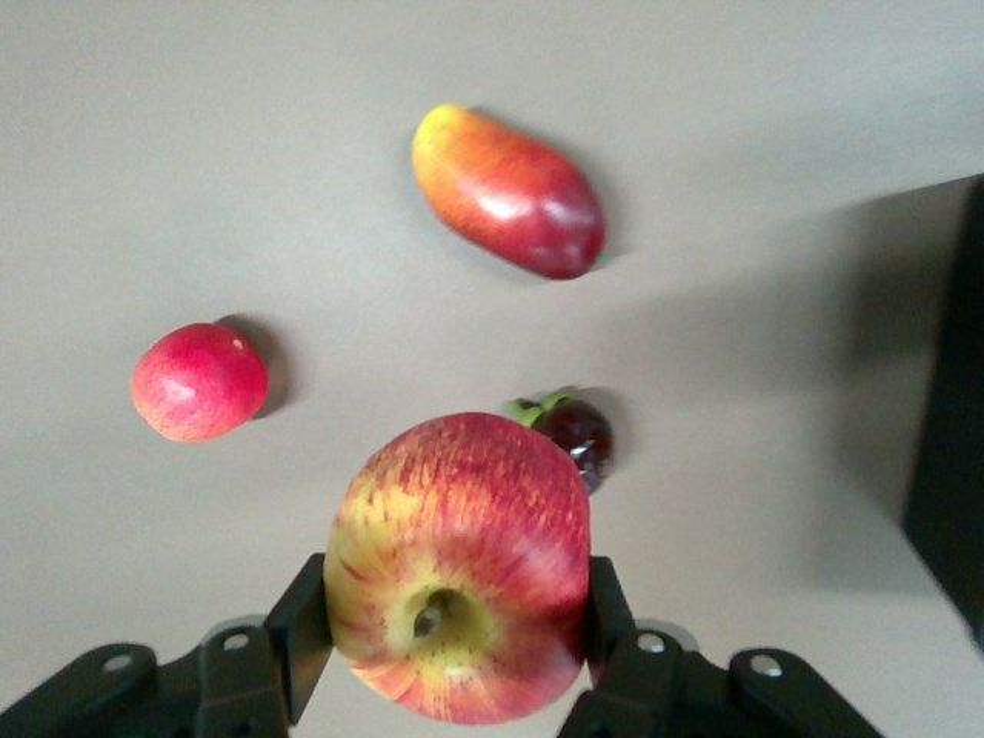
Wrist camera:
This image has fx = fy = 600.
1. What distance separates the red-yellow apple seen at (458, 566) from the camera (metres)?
0.130
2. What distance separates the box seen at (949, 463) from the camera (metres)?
0.327
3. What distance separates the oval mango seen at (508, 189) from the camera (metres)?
0.304
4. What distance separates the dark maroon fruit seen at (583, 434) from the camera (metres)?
0.347
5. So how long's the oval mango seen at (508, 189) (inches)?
4.6
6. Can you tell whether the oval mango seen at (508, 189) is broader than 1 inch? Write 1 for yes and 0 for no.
1
